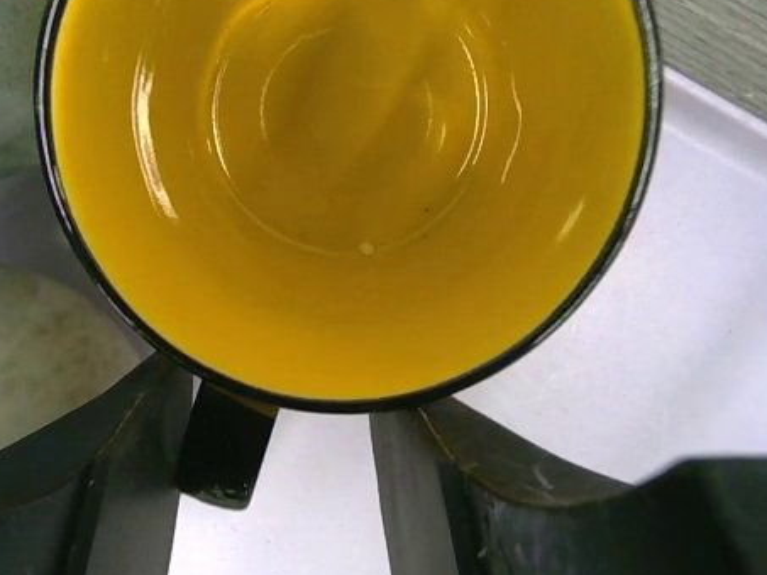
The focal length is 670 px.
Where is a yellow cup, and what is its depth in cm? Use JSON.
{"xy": [349, 98], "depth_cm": 14.5}
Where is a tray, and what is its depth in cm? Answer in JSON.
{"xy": [701, 347], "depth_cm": 18.2}
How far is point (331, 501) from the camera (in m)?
0.206
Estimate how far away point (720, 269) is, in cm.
17.6
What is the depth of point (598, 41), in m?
0.093
